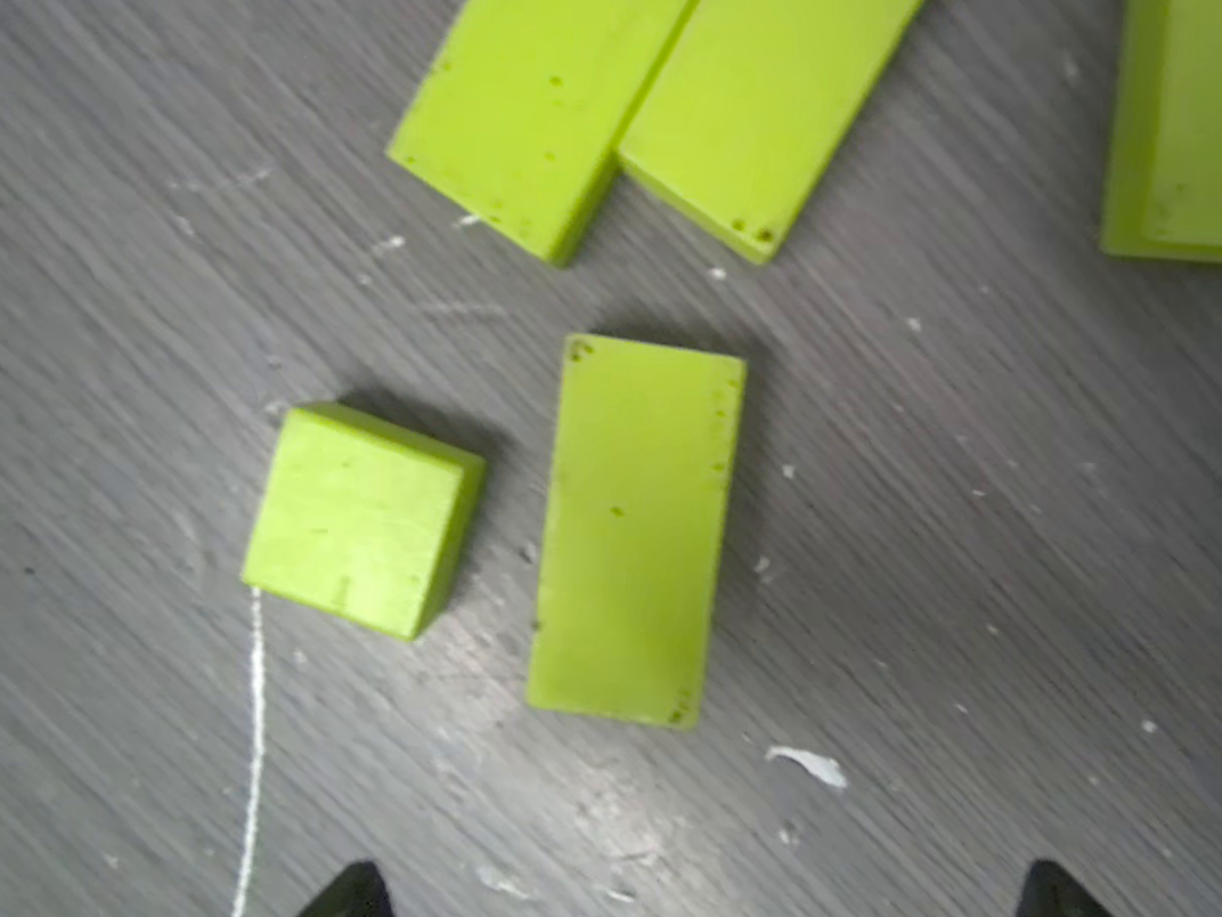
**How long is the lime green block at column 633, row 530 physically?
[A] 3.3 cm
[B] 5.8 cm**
B

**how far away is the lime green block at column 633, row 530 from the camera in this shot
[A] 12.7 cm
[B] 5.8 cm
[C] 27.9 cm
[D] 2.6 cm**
A

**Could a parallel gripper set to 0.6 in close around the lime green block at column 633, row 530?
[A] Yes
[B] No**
B

